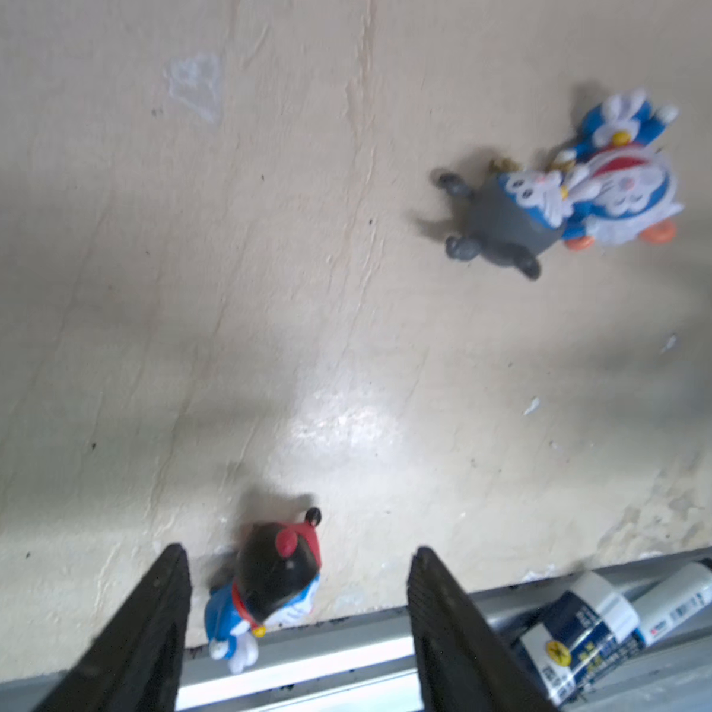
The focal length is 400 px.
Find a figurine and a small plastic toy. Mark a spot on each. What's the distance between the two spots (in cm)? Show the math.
Figurine: pixel (633, 206), depth ~ 13.4 cm
Small plastic toy: pixel (269, 597), depth ~ 11.9 cm
Offset across the image ~ 16.6 cm
Depth offset = 13.4 - 11.9 = 1.5 cm
Total distance = sqrt(offset across the image**2 + depth offset**2) = sqrt(16.6**2 + 1.5**2) = 16.7 cm
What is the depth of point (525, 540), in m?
0.184
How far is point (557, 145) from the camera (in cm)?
15.2
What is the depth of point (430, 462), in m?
0.161
